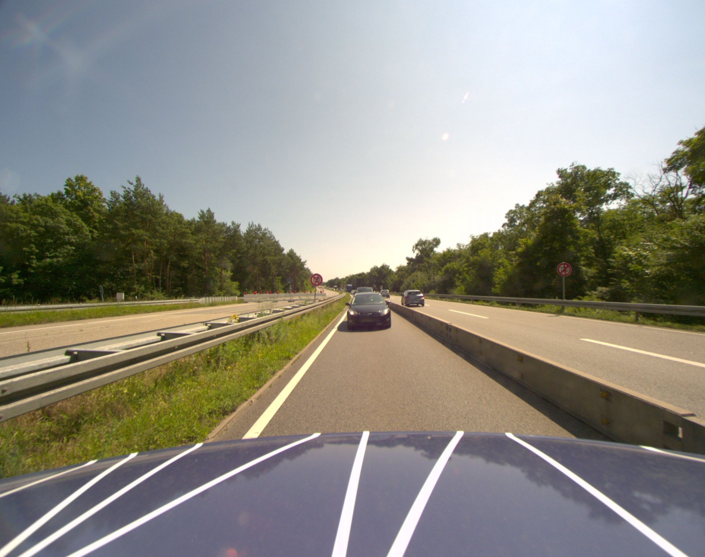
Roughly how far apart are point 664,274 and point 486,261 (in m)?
21.5

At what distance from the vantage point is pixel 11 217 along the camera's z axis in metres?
31.3

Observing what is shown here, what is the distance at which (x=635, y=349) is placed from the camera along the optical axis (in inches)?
255

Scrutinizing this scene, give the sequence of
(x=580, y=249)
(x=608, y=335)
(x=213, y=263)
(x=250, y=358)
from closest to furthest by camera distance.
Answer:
(x=250, y=358)
(x=608, y=335)
(x=580, y=249)
(x=213, y=263)

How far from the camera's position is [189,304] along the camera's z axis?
24.6 m

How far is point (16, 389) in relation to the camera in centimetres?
274

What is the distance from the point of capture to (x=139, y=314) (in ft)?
61.6

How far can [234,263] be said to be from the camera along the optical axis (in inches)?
2341

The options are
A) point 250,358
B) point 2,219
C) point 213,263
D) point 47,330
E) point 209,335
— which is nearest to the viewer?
point 209,335

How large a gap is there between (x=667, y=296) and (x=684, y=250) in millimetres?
2589

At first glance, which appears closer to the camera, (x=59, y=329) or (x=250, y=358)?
(x=250, y=358)

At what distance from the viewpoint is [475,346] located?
568cm

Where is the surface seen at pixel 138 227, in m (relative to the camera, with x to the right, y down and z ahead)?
(-25.08, -5.90, 34.54)

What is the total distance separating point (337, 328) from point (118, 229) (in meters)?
37.3

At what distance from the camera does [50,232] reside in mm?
36340

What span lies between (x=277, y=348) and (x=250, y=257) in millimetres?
58898

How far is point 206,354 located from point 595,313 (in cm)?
1897

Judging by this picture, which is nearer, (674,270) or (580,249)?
(674,270)

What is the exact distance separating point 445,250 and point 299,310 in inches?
2501

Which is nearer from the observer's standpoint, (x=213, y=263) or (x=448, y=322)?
(x=448, y=322)

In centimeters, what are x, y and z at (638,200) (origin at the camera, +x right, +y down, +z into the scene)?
(2978, -809, 2770)

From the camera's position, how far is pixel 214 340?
582cm

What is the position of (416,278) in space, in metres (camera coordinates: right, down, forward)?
(15.47, 0.19, 65.83)
